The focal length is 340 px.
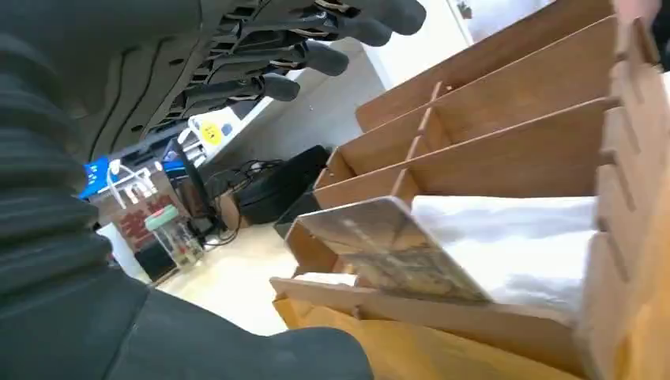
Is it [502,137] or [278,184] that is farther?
[278,184]

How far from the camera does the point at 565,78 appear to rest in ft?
0.528

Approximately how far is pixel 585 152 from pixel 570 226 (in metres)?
0.031

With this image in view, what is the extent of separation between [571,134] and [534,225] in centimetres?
3.8

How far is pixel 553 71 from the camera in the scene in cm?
16.3

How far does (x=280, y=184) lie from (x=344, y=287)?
0.614 metres

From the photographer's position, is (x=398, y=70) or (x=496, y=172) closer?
(x=496, y=172)

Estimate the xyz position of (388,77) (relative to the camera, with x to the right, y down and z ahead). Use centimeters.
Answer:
(5.2, -13.8, 39.5)

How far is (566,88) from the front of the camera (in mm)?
162

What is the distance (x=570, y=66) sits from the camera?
0.157 metres

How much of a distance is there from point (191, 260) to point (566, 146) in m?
0.864

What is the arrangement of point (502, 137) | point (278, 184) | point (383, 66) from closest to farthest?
point (502, 137) < point (383, 66) < point (278, 184)

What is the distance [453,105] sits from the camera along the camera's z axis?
0.668 ft

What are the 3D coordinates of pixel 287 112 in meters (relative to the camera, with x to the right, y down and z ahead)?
(-0.138, -0.207, 0.836)

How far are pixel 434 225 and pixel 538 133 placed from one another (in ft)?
0.207

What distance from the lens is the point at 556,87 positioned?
0.540 feet

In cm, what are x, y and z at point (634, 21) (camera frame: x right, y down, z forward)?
(12.2, -7.3, 14.1)

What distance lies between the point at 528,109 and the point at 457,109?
0.039 meters

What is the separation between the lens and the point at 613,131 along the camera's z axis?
11.0cm

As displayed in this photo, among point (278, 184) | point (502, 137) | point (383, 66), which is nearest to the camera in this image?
point (502, 137)

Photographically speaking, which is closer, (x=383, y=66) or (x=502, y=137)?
(x=502, y=137)

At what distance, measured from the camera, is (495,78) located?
0.181m

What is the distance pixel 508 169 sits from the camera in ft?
0.508
